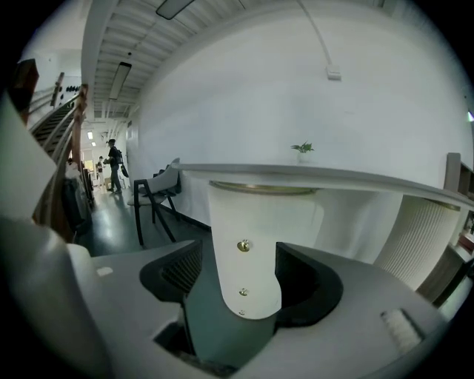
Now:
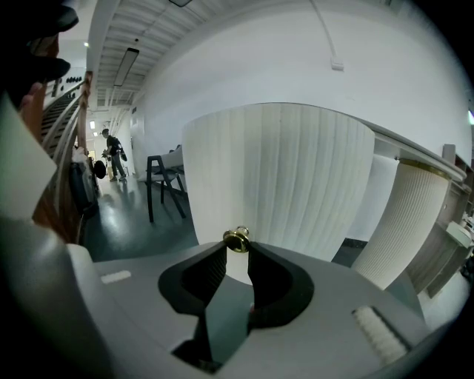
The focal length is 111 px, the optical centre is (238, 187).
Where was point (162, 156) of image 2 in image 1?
[148, 180]
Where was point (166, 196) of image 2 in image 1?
[157, 217]
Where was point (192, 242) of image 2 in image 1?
hidden
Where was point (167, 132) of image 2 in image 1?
[158, 149]
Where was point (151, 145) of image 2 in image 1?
[144, 160]
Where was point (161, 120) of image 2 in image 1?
[153, 136]
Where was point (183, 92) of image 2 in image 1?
[173, 109]
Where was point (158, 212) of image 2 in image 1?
[148, 233]
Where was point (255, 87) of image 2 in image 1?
[243, 104]
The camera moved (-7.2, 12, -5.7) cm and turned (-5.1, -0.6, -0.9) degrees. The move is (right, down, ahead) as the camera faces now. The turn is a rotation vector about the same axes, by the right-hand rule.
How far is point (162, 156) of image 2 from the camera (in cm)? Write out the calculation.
Same point in image 1: (148, 180)
Lens distortion: too large to triangulate
Depth ≈ 78.4 cm
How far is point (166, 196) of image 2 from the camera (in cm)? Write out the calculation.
Same point in image 1: (157, 217)
Lens distortion: too large to triangulate
Depth ≈ 141.6 cm
